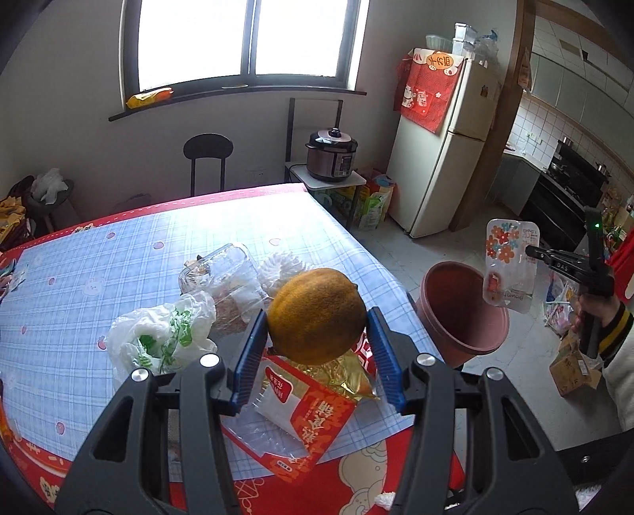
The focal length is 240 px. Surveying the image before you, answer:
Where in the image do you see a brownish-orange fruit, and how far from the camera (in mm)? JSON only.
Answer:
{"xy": [317, 315], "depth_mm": 94}

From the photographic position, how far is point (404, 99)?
1370 mm

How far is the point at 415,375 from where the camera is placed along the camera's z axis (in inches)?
2.72

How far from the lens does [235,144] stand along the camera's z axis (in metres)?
1.276

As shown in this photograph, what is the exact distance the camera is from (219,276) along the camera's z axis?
302mm

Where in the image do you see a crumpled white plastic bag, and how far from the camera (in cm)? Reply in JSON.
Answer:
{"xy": [159, 337], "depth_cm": 21.5}

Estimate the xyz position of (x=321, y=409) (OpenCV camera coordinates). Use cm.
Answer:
(0.4, 15.8, 21.4)

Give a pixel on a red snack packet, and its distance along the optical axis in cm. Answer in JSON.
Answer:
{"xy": [305, 420], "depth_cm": 21.0}

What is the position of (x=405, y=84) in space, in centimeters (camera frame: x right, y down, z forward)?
(60.9, -118.1, 131.2)

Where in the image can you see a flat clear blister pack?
(509, 266)

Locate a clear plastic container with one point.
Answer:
(226, 277)

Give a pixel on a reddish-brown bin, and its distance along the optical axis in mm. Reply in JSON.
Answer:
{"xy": [460, 309], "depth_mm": 614}

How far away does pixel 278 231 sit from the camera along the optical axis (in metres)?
0.530

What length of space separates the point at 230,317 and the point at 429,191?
154.6cm

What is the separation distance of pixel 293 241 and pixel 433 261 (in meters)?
1.422

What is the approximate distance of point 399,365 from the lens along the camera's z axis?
0.073m

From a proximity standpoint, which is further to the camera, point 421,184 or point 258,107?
point 421,184

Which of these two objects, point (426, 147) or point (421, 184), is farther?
point (421, 184)

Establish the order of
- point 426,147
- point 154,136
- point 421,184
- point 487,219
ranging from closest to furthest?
point 154,136
point 426,147
point 421,184
point 487,219

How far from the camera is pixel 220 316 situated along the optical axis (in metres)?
0.293

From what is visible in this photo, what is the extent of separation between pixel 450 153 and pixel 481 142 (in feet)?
1.240

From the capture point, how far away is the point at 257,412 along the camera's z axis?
0.879ft

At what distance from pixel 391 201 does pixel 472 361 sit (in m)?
1.311
